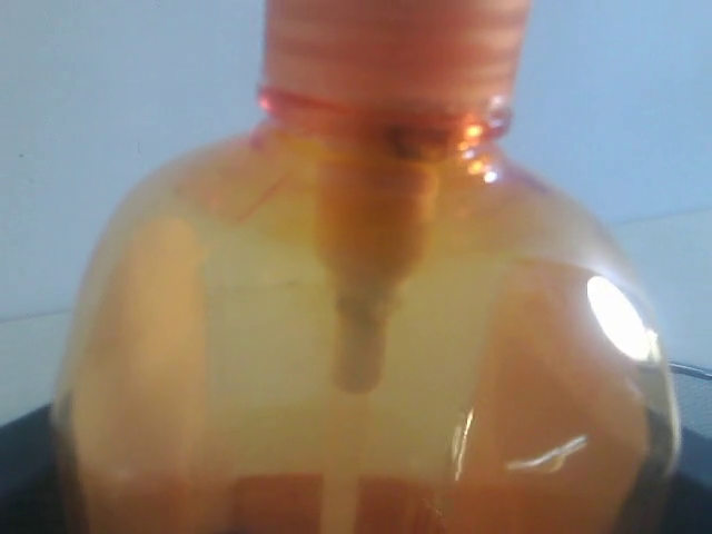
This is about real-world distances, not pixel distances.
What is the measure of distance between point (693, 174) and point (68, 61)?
2.008ft

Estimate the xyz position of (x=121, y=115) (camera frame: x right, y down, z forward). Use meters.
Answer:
(-0.142, -0.078, 0.339)

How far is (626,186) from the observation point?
57.3cm

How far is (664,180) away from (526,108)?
0.23 metres

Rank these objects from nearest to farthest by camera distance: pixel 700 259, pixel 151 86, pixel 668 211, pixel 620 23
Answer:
pixel 151 86 < pixel 620 23 < pixel 700 259 < pixel 668 211

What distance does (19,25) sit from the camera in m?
0.29

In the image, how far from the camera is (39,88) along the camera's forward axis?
0.31m

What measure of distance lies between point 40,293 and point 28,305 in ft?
0.04

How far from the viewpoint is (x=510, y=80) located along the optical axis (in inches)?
17.53

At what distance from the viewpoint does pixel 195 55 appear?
0.34 meters

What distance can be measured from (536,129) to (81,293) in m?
0.39

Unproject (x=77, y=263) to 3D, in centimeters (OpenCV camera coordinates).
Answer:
(-18.8, 1.4, 37.6)

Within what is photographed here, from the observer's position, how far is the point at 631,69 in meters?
0.48

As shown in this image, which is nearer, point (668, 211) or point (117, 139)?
point (117, 139)

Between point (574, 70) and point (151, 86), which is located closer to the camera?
point (151, 86)

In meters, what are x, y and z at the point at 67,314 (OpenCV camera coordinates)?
(-0.201, 0.051, 0.388)

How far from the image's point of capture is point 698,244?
1.873 ft

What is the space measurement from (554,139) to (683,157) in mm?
188

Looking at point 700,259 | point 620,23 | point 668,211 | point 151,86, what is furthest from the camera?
point 668,211

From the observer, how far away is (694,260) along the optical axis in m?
0.54

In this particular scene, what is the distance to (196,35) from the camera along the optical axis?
0.33 m
